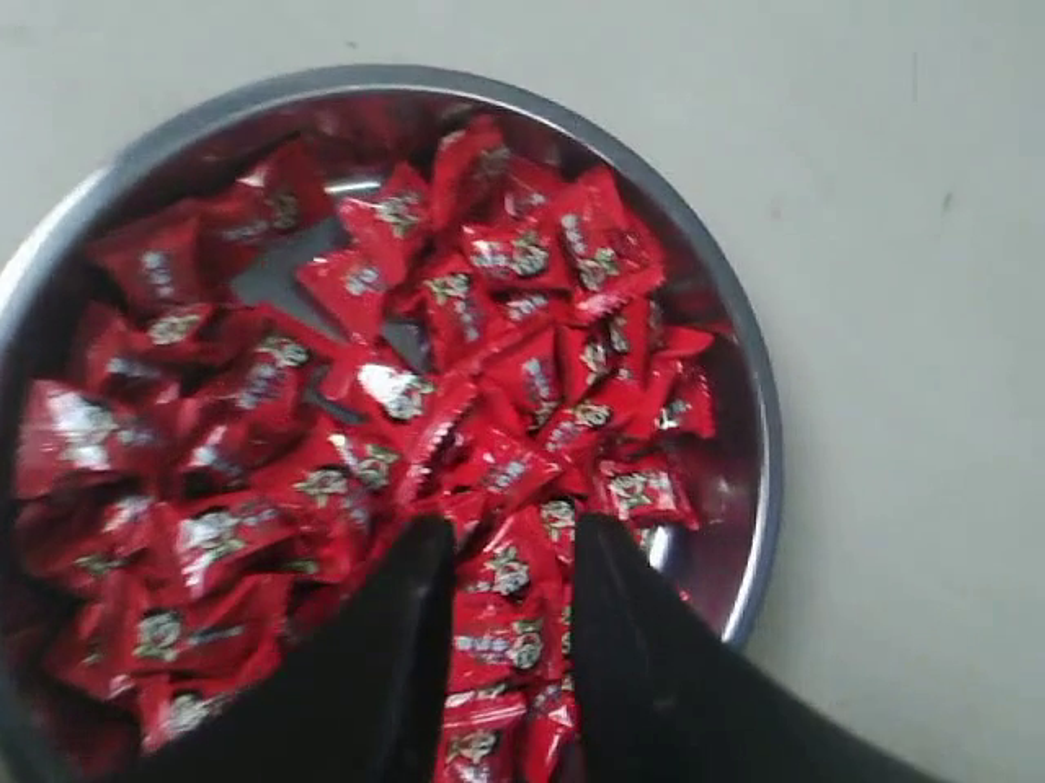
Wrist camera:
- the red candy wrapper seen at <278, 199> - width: 2.0 cm.
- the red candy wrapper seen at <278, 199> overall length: 4.1 cm.
